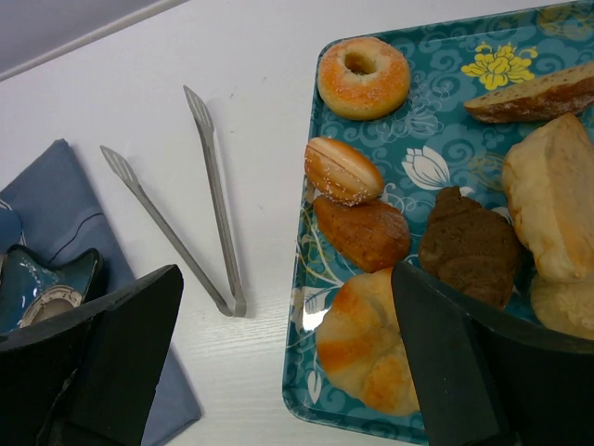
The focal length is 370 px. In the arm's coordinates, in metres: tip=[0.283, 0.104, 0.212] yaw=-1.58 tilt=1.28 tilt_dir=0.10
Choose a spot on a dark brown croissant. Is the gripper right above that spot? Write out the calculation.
Dark brown croissant: at (470, 247)
Where the gripper would land: (356, 317)
Gap right in the image: about 0.083 m
Gap up in the image: about 0.040 m
Image right, in the arm's axes = (cos(yaw), sin(yaw)) = (cos(-1.58), sin(-1.58)) = (-0.009, -1.000)
Image up, in the arm's axes = (-sin(yaw), cos(yaw)) = (1.000, -0.009)
Move = gap right * image right + gap up * image up = 0.083 * (-0.009, -1.000) + 0.040 * (1.000, -0.009) = (0.039, -0.083) m
Goal = tip + move = (0.283, 0.104) + (0.039, -0.083) = (0.322, 0.021) m
Distance to move = sqrt(0.039^2 + (-0.083)^2) = 0.092 m
Lined up (within 0.02 m)? 0.092 >= 0.02, so no
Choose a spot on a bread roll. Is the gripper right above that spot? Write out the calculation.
Bread roll: at (342, 170)
Where the gripper would land: (356, 317)
Gap right in the image: about 0.000 m
Gap up in the image: about 0.116 m
Image right, in the arm's axes = (cos(yaw), sin(yaw)) = (cos(-1.58), sin(-1.58)) = (-0.009, -1.000)
Image up, in the arm's axes = (-sin(yaw), cos(yaw)) = (1.000, -0.009)
Move = gap right * image right + gap up * image up = 0.000 * (-0.009, -1.000) + 0.116 * (1.000, -0.009) = (0.116, -0.001) m
Goal = tip + move = (0.283, 0.104) + (0.116, -0.001) = (0.399, 0.103) m
Distance to move = sqrt(0.116^2 + (-0.001)^2) = 0.116 m
Lined up (within 0.02 m)? 0.116 >= 0.02, so no
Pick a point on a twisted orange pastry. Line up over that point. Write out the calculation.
Twisted orange pastry: at (367, 338)
Where the gripper would land: (356, 317)
Gap right in the image: about 0.006 m
Gap up in the image: about -0.015 m
Image right, in the arm's axes = (cos(yaw), sin(yaw)) = (cos(-1.58), sin(-1.58)) = (-0.009, -1.000)
Image up, in the arm's axes = (-sin(yaw), cos(yaw)) = (1.000, -0.009)
Move = gap right * image right + gap up * image up = 0.006 * (-0.009, -1.000) + (-0.015) * (1.000, -0.009) = (-0.015, -0.006) m
Goal = tip + move = (0.283, 0.104) + (-0.015, -0.006) = (0.268, 0.098) m
Distance to move = sqrt((-0.015)^2 + (-0.006)^2) = 0.016 m
Lined up to begin with (within 0.02 m)? 0.016 < 0.02, so yes
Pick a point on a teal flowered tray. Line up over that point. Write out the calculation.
Teal flowered tray: at (437, 158)
Where the gripper would land: (356, 317)
Gap right in the image: about 0.076 m
Gap up in the image: about 0.140 m
Image right, in the arm's axes = (cos(yaw), sin(yaw)) = (cos(-1.58), sin(-1.58)) = (-0.009, -1.000)
Image up, in the arm's axes = (-sin(yaw), cos(yaw)) = (1.000, -0.009)
Move = gap right * image right + gap up * image up = 0.076 * (-0.009, -1.000) + 0.140 * (1.000, -0.009) = (0.139, -0.077) m
Goal = tip + move = (0.283, 0.104) + (0.139, -0.077) = (0.422, 0.027) m
Distance to move = sqrt(0.139^2 + (-0.077)^2) = 0.159 m
Lined up to begin with (within 0.02 m)? 0.159 >= 0.02, so no
